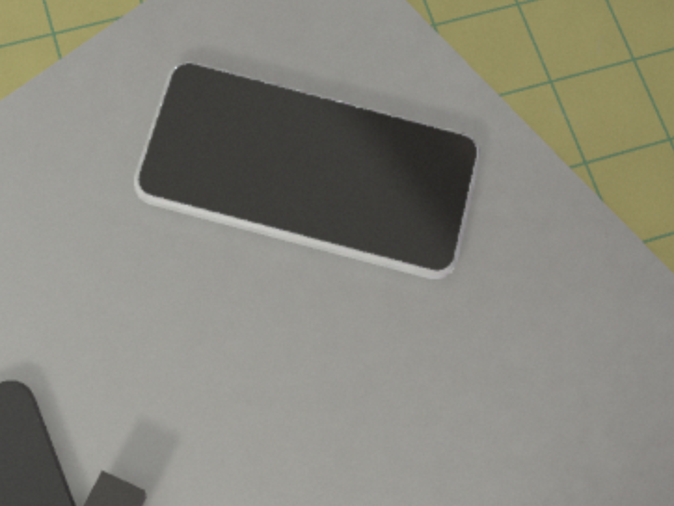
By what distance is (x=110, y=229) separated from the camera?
57.0 centimetres

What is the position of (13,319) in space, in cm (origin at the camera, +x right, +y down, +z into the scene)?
(-13.8, 2.8, 55.3)

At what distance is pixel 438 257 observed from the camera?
1.877ft

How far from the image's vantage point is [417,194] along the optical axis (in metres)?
0.581

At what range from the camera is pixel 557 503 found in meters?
0.550

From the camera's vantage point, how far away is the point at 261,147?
58.1cm

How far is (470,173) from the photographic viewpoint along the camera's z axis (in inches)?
23.09

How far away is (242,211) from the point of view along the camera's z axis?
0.570 metres

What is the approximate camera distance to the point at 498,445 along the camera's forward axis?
556 millimetres

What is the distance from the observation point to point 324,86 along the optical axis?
603mm

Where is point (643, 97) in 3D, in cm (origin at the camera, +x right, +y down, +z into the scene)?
(14.6, -7.4, 61.8)
